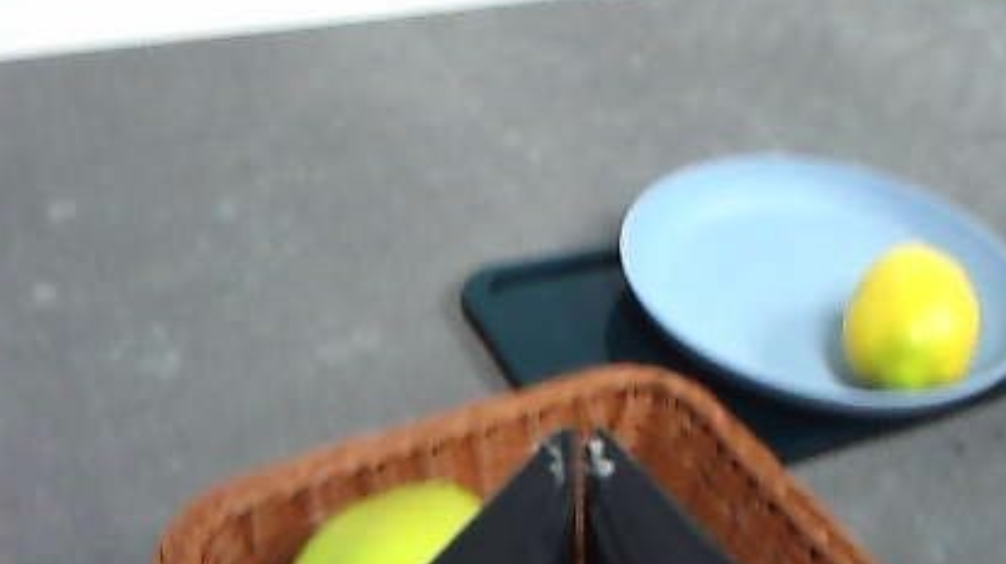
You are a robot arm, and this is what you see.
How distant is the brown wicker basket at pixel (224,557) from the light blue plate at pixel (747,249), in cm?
34.8 cm
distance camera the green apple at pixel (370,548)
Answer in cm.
It's roughly 30.6 cm from the lens.
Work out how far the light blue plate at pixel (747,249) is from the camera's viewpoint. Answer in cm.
The light blue plate at pixel (747,249) sits about 60.4 cm away.
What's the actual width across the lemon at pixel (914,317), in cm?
5.6 cm, roughly.
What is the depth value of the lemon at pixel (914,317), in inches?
Estimated at 18.9 in.
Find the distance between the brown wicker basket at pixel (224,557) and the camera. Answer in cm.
Roughly 33.3 cm.
